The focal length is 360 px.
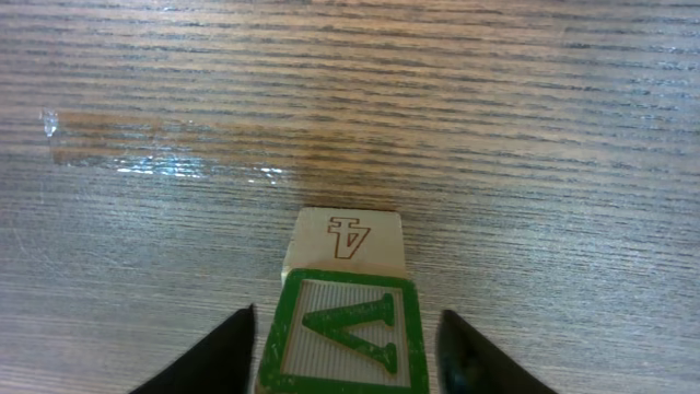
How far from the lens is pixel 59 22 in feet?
0.288

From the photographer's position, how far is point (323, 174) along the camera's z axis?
10.5 centimetres

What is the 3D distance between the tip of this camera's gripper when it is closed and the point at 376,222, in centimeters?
3.0

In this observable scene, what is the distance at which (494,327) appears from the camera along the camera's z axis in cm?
13.3

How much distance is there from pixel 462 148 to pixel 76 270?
14.7 centimetres

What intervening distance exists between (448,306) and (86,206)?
13.1 cm

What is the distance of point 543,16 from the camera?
0.079 m

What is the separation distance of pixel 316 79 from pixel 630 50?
0.243 feet

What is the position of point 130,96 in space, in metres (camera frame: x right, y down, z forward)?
(-0.059, -0.027, 0.097)

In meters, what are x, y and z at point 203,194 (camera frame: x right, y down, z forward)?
(-0.045, -0.001, 0.112)

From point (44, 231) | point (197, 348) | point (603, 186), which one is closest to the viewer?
point (197, 348)

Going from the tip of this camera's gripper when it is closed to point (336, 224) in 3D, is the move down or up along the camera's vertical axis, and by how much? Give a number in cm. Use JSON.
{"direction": "up", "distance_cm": 2.7}

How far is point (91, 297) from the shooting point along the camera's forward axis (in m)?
0.143

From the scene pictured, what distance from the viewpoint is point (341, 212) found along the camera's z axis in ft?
0.349

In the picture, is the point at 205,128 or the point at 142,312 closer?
the point at 205,128

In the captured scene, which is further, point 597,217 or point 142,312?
point 142,312

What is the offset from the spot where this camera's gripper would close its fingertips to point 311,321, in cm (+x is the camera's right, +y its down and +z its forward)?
(-0.7, -1.0, -2.4)

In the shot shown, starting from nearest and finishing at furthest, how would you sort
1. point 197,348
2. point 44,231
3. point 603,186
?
point 197,348, point 603,186, point 44,231

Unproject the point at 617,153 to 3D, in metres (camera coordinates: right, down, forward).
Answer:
(0.073, -0.011, 0.094)

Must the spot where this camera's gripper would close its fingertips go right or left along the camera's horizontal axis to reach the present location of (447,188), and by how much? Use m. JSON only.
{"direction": "right", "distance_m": 0.030}

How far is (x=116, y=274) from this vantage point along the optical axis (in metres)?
0.134

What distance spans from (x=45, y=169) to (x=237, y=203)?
62 millimetres

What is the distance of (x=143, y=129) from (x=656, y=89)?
135 millimetres

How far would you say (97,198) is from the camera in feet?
0.381

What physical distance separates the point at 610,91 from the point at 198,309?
0.502 ft

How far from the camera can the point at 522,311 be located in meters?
0.128
